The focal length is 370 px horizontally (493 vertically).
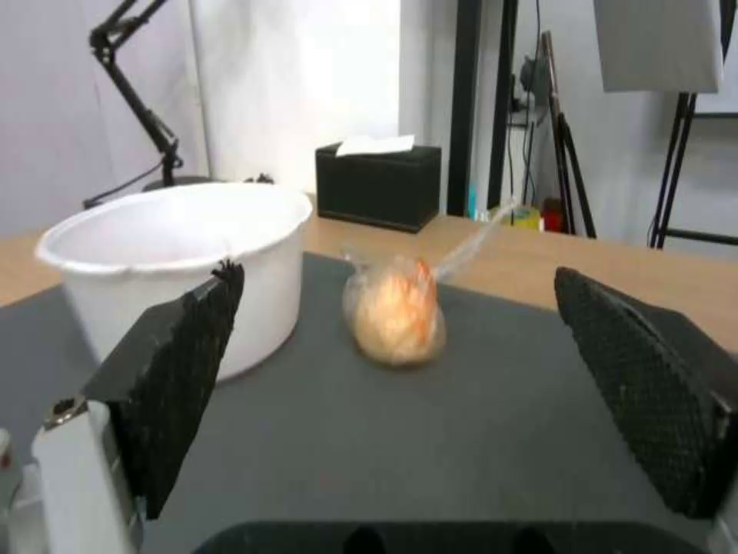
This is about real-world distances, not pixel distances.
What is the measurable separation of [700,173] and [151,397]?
2985 millimetres

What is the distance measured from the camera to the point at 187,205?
45.5cm

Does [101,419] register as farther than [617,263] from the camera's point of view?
No

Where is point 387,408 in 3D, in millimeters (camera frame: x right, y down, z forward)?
(14, 81, 302)

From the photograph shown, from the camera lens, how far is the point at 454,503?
23.4cm

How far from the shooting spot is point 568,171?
8.294 feet

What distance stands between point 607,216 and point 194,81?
2.619 meters

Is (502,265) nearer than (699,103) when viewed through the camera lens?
Yes

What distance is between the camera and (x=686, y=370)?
0.075m

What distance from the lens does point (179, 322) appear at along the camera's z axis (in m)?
0.090

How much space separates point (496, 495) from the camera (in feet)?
0.781

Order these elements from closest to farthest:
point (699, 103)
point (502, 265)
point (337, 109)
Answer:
point (502, 265) → point (337, 109) → point (699, 103)

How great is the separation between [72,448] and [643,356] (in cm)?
11.6

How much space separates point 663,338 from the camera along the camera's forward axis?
8.3 cm

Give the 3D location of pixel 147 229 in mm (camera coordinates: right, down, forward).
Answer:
(-257, -39, 428)

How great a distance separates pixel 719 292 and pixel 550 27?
7.949 ft

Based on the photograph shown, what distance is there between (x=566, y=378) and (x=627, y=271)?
25.6cm

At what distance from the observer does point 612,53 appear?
1534 millimetres

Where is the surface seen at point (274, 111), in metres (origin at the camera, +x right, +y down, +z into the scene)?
(-0.222, -0.282, 0.862)

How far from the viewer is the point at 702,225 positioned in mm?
2287

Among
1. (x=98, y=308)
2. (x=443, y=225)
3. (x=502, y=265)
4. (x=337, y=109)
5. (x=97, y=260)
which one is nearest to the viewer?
(x=98, y=308)

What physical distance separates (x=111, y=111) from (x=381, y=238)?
93.4 cm

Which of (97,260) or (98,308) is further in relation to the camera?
(97,260)
